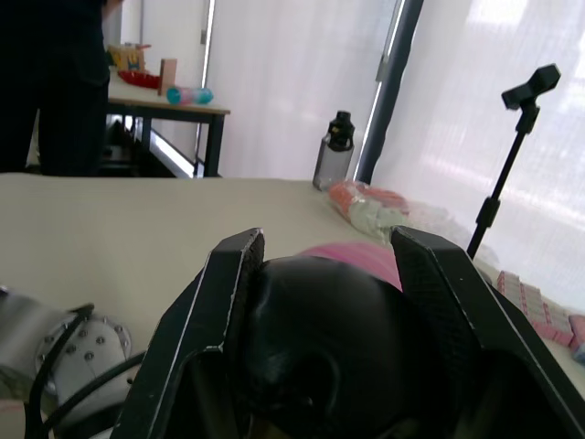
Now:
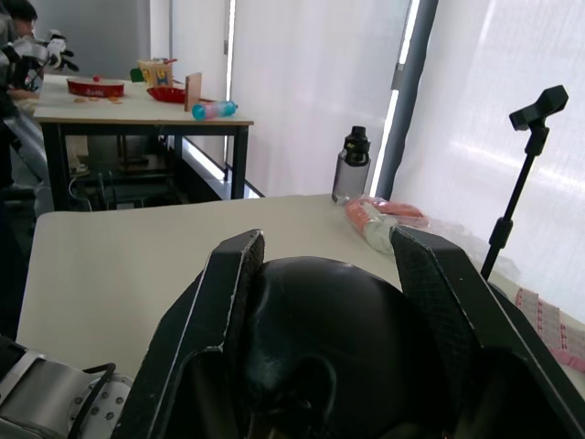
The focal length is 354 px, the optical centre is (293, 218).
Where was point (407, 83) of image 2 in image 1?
[390, 76]
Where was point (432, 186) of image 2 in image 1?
[412, 177]
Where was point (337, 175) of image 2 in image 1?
[320, 159]
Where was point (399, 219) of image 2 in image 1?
[384, 203]
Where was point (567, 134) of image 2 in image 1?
[547, 126]
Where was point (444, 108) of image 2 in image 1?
[427, 100]
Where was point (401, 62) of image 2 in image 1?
[387, 54]
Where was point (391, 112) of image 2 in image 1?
[374, 102]
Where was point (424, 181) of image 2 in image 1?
[404, 173]
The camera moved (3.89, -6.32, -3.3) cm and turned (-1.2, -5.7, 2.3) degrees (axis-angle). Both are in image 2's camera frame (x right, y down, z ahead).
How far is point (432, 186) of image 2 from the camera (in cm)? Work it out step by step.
Same point in image 1: (412, 177)
Lens distortion: small
Without the rotation = (412, 177) rotated by (1.2, 5.7, -2.3) degrees = (451, 162)
Shift in y = 162 - 186 = -24 px
Pixels from centre = 162 - 218 = -56 px
Depth = (focal length × move down - pixels from centre × move ahead) / shift = (354 × (-6.32) - (-56) × (-3.3)) / (-24) = (-2237.28 - 184.8) / (-24) = -2422.08 / (-24) = 100.9 cm
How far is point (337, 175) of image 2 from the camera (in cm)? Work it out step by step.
Same point in image 1: (320, 159)
Lens distortion: small
Without the rotation = (320, 159) rotated by (1.2, 5.7, -2.3) degrees = (353, 149)
Shift in y = 149 - 175 = -26 px
Pixels from centre = 149 - 218 = -69 px
Depth = (focal length × move down - pixels from centre × move ahead) / shift = (354 × (-6.32) - (-69) × (-3.3)) / (-26) = (-2237.28 - 227.7) / (-26) = -2464.98 / (-26) = 94.8 cm
